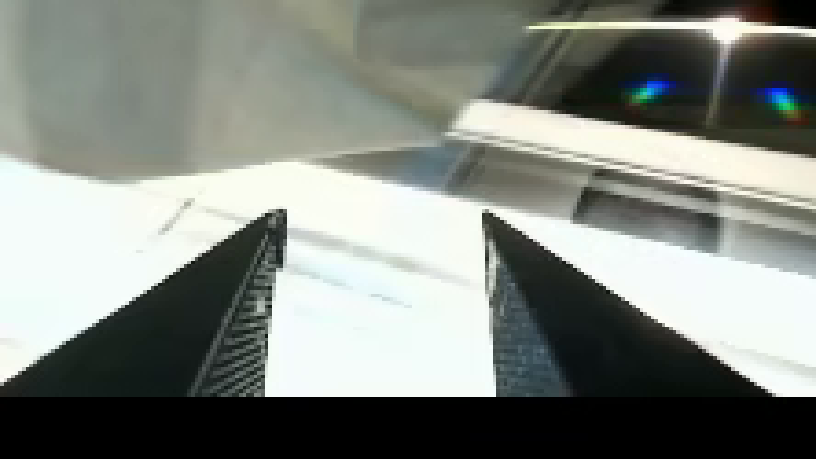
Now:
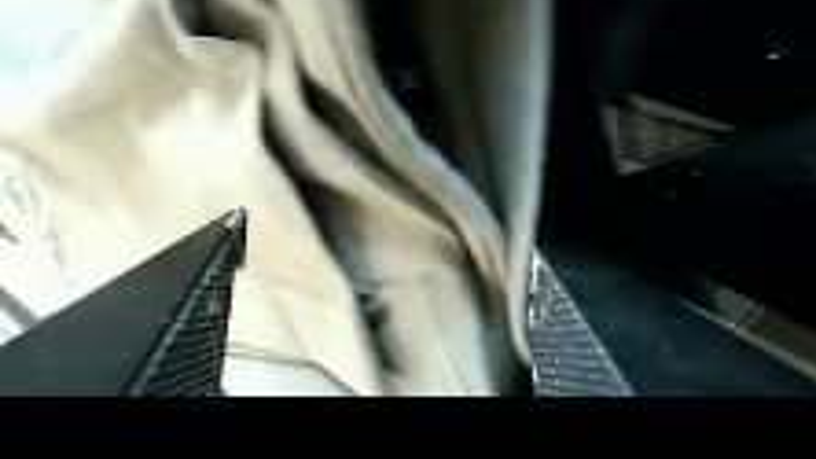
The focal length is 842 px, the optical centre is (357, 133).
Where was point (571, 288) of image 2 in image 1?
on the gripper
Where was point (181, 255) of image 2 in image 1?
on the gripper
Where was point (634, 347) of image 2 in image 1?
on the gripper
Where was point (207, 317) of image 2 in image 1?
on the gripper
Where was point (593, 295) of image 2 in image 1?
on the gripper
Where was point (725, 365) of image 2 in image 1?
on the gripper
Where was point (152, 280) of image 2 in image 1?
on the gripper
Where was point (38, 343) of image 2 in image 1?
on the gripper
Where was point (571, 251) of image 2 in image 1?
on the gripper
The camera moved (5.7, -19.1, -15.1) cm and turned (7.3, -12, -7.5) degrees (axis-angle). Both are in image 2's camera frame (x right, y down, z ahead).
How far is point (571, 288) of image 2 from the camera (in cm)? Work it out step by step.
Same point in image 1: it moves with the camera, so can't triangulate
Depth by eye ≈ 13.3 cm
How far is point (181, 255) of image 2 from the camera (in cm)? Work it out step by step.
Same point in image 1: it moves with the camera, so can't triangulate
Depth by eye ≈ 14.1 cm
